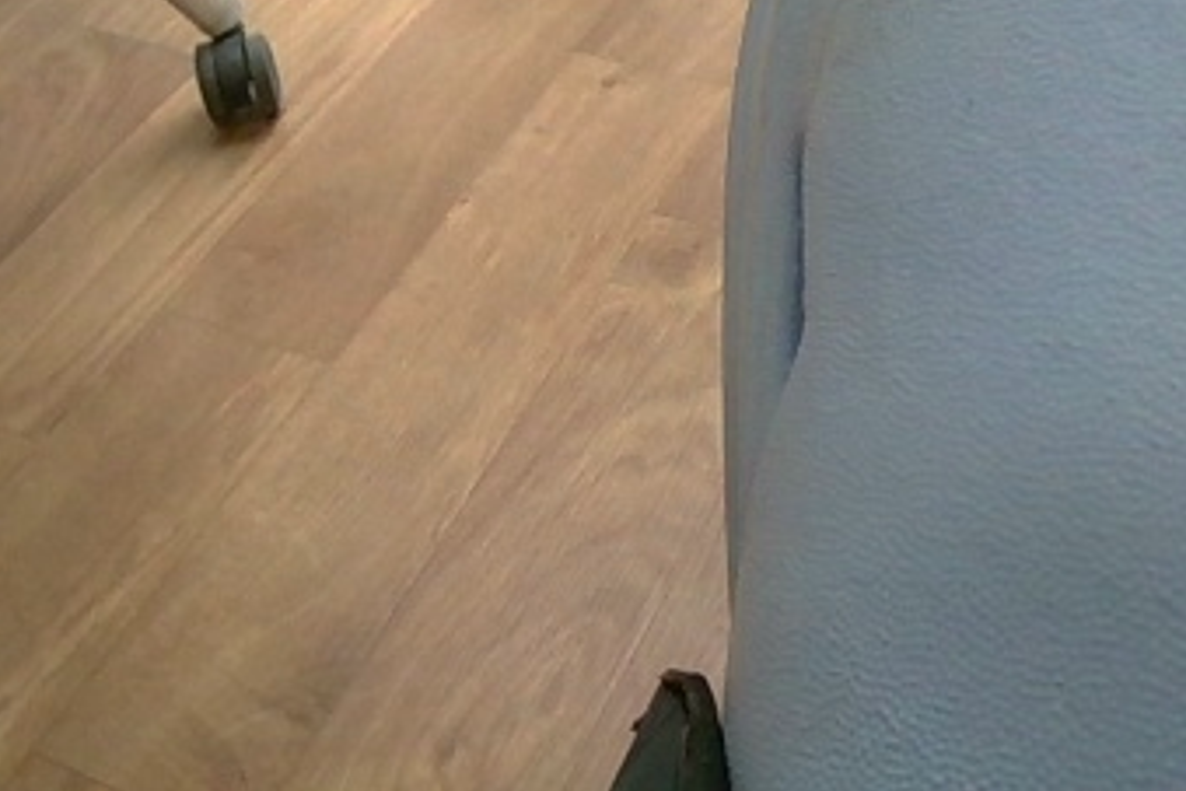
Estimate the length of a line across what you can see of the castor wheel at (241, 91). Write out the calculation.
Physical size ≈ 5.4 cm
Edge pixels: (227, 32), (250, 123)
Size in pixels = √((250 − 227)² + (123 − 32)²) = 94 px
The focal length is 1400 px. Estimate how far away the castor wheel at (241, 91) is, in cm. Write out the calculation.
Depth = focal length × physical size / size in pixels = 1400 × 5.4 / 94 = 80.4 cm
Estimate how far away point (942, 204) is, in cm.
8.4
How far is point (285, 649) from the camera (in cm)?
61.7
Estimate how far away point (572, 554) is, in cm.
63.8
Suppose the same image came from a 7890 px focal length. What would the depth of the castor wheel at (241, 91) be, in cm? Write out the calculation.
Depth = focal length × physical size / size in pixels = 7890 × 5.4 / 94 = 453.3 cm
